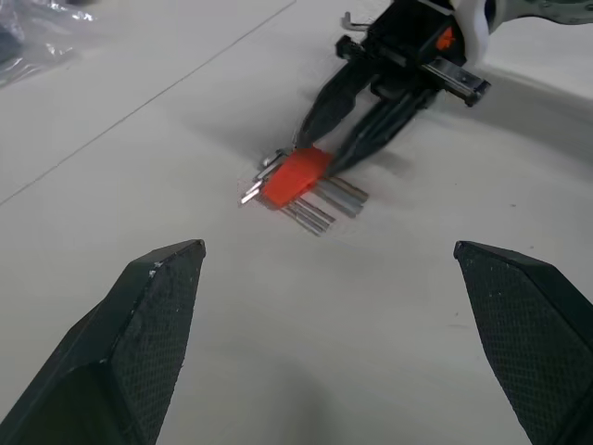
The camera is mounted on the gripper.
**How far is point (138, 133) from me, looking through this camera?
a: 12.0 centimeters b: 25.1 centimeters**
b

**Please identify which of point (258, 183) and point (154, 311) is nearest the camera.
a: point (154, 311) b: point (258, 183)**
a

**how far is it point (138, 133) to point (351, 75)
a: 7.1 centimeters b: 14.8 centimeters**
b

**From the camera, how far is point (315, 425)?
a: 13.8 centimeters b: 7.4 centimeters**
a

